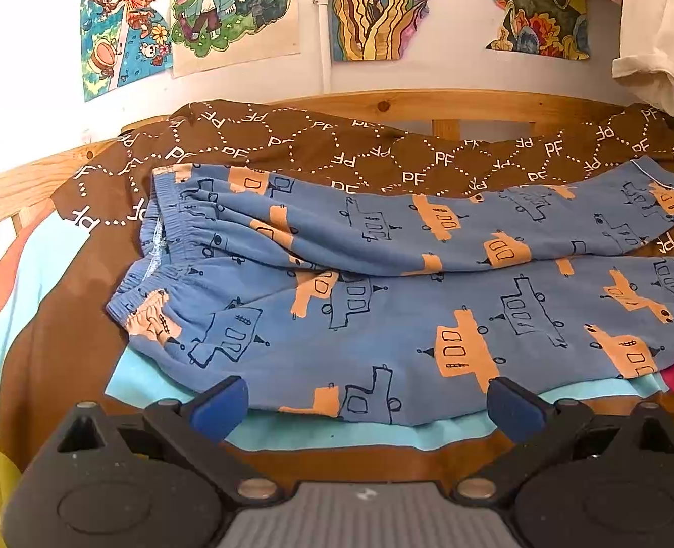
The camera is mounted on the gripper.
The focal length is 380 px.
### i need the depth for the surface at 209,402
In centimetres, please. Roughly is fine. Number only.
11

### Pick the farther one: the surface at 349,209 or the surface at 483,411.
surface at 349,209

### Work out how far the surface at 135,383 is from the camera's viewpoint. In centimetres, please. Roughly is fine. Number only.
19

### The surface at 574,19 is how far from the camera, in centimetres? Roughly is fine. Number only.
51

